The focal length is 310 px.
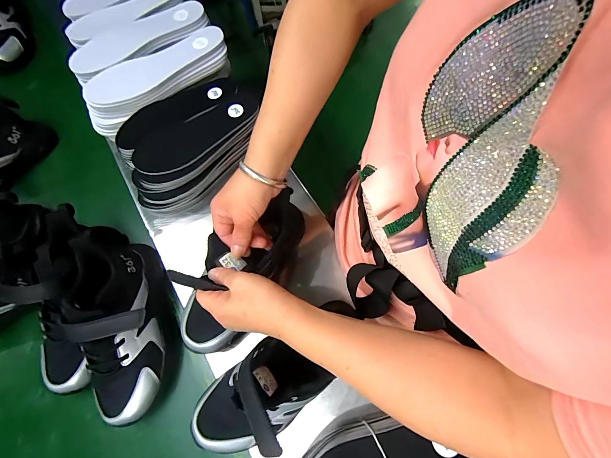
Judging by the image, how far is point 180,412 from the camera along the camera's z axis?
1.295 ft

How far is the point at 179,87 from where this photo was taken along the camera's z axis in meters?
0.49

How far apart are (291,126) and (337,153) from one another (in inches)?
15.74

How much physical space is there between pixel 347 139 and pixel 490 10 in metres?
0.54

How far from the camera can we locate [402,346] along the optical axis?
0.24m

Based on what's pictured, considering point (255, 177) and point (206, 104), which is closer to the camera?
point (255, 177)

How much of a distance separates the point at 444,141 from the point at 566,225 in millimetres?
76

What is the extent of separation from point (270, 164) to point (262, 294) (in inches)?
4.98

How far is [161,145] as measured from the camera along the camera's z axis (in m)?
0.45

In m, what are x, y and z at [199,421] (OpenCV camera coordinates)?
(-0.113, 0.205, 0.326)

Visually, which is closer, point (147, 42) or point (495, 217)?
point (495, 217)

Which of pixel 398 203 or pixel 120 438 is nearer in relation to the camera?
pixel 398 203

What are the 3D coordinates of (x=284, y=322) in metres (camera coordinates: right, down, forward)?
(-0.018, 0.082, 0.267)

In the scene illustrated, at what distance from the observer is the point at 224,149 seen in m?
0.45

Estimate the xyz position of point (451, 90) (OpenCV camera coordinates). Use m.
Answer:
(0.079, -0.075, 0.166)

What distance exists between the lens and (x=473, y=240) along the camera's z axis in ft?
0.54

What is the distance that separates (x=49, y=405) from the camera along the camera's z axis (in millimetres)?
403

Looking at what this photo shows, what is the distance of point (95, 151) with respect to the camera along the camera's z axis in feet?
1.80

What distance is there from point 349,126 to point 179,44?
352mm

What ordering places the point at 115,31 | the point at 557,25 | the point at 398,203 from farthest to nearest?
1. the point at 115,31
2. the point at 398,203
3. the point at 557,25

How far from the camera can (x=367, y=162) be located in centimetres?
25.2

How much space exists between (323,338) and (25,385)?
1.436 ft

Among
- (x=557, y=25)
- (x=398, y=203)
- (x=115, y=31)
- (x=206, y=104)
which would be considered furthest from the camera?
(x=115, y=31)
